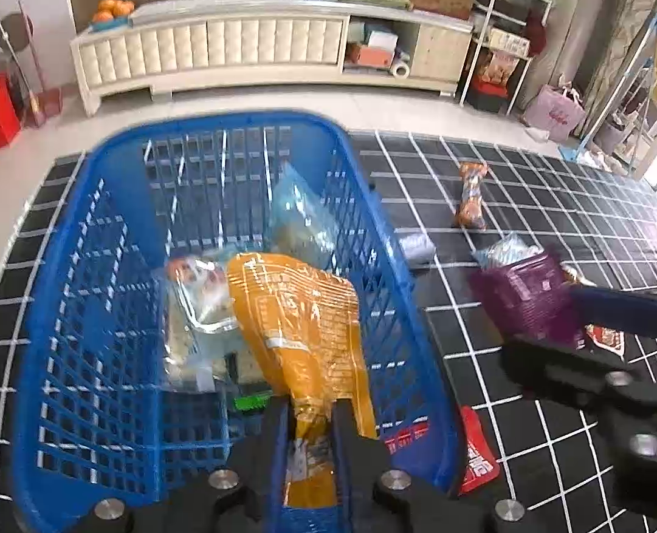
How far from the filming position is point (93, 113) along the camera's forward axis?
1338 mm

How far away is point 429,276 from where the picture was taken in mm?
342

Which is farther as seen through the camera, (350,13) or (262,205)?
(350,13)

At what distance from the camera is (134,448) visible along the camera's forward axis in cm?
19.9

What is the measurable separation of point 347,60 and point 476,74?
2.053 feet

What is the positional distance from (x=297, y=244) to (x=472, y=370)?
176mm

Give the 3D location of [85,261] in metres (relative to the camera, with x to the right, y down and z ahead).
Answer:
(-0.140, -0.007, 0.183)

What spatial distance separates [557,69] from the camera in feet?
4.871

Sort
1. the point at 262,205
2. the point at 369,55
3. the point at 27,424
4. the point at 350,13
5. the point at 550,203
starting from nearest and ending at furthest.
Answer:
the point at 27,424, the point at 262,205, the point at 550,203, the point at 350,13, the point at 369,55

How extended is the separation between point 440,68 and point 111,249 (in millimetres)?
1769

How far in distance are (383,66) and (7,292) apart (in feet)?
5.416

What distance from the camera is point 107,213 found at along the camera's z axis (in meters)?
0.220

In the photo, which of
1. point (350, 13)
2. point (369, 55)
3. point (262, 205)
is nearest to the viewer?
point (262, 205)

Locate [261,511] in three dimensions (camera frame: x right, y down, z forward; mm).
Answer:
(-14, 51, 65)

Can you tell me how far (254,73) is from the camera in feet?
4.649

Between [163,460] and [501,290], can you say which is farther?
[163,460]

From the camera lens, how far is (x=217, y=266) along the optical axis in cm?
25.8

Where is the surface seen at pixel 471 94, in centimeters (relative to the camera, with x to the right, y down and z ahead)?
(71.6, -87.8, 163.4)

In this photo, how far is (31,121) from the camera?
4.257ft

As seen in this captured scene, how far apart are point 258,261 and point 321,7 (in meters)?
1.521

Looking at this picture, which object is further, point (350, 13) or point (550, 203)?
point (350, 13)

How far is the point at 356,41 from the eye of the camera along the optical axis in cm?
143.4

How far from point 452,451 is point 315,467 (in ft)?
0.166
